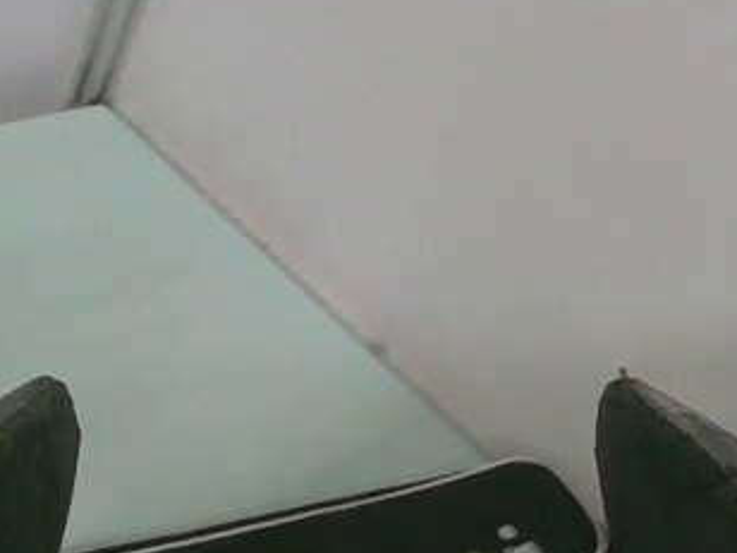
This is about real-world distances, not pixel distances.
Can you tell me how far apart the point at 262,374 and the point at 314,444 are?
0.233 ft

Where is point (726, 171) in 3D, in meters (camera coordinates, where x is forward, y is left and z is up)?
(0.686, -0.235, 0.069)

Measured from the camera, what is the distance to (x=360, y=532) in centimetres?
69.1

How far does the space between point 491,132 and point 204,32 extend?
0.288 metres

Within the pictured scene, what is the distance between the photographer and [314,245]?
2.930 ft

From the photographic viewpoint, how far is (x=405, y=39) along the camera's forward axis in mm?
792

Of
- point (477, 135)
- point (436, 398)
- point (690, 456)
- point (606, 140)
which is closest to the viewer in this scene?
point (690, 456)

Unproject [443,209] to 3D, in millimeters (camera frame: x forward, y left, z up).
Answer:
(811, -58, 52)

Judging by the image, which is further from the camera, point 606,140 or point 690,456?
point 606,140

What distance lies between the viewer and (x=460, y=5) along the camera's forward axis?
0.759 m

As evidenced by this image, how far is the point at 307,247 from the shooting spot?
0.899m

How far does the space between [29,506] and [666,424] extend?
0.259 feet

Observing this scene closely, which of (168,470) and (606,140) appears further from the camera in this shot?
(606,140)

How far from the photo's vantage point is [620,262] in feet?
2.436

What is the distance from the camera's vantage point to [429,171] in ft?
2.657

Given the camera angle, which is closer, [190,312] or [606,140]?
[606,140]

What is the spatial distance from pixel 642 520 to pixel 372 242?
73.5cm

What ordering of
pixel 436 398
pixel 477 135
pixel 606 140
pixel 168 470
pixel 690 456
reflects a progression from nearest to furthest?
pixel 690 456 < pixel 168 470 < pixel 606 140 < pixel 477 135 < pixel 436 398

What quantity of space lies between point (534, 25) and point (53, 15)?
1.403 ft

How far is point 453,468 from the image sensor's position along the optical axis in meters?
0.808

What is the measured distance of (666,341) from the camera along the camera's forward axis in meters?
0.740

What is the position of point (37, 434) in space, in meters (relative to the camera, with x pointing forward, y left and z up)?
(0.134, 0.044, -0.021)

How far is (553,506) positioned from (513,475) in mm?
38
